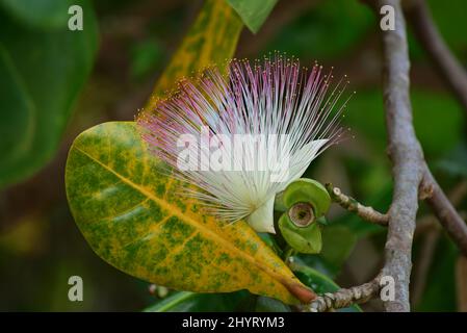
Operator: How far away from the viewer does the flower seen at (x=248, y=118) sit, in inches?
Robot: ~29.8 in.
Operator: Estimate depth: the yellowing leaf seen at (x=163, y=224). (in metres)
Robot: ~0.760 m.
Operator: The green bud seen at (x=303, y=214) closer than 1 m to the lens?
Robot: Yep.
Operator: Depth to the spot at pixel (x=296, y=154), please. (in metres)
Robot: ~0.758 m.
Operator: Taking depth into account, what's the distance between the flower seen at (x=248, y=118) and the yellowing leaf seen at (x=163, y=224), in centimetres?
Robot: ~7.8 cm.
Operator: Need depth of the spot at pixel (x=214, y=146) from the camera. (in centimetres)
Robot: ~74.7 cm.
